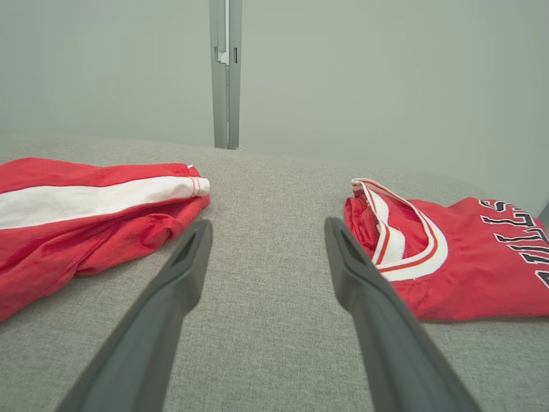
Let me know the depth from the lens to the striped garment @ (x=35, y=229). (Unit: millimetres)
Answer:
Around 199 millimetres.
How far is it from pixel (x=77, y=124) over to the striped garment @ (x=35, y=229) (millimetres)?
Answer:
Around 796 millimetres.
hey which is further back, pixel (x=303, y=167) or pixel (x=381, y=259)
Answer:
Pixel (x=303, y=167).
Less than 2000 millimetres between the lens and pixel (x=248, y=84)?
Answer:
Yes.
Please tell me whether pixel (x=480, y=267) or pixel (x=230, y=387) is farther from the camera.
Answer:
Pixel (x=480, y=267).
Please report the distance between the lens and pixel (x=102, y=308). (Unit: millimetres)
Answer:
Around 207 millimetres.
